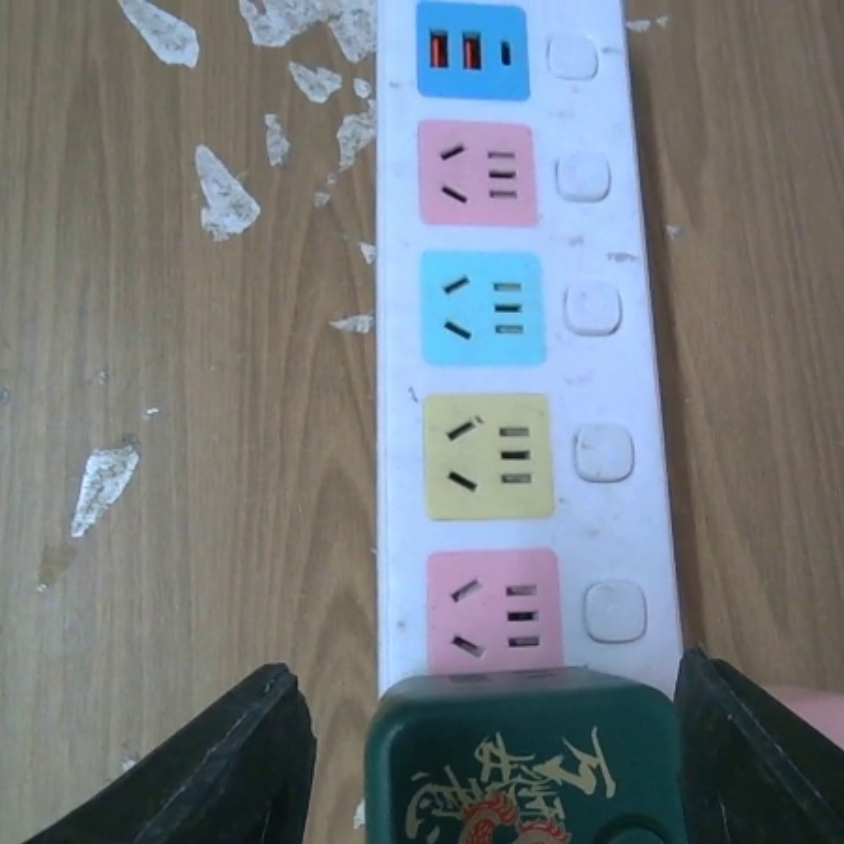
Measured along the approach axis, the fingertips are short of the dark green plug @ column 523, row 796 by 12 mm.
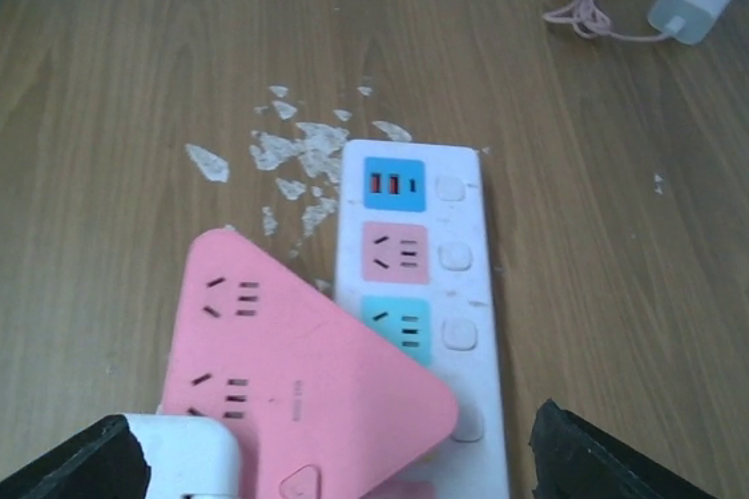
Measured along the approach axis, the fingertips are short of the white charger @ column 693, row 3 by 352 mm.
